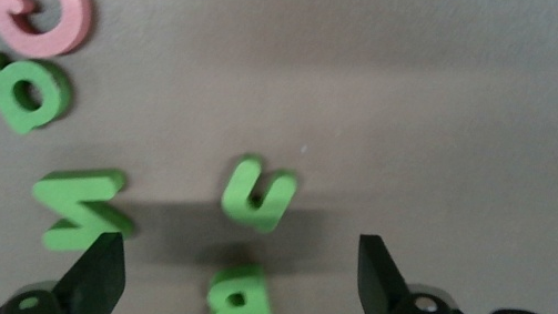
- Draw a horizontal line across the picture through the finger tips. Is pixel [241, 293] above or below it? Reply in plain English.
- In the picture, pixel [241, 293] is below the finger tips.
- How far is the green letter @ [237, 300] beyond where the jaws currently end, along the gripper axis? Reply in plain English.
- Projected onto the approach axis, the distance from the fingertips to the green letter @ [237, 300] comes to 0.8 centimetres.
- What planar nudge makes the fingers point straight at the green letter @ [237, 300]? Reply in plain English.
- To point right at the green letter @ [237, 300], I need to shift 0.2 centimetres left and 2.0 centimetres down.
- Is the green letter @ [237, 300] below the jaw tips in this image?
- Yes.
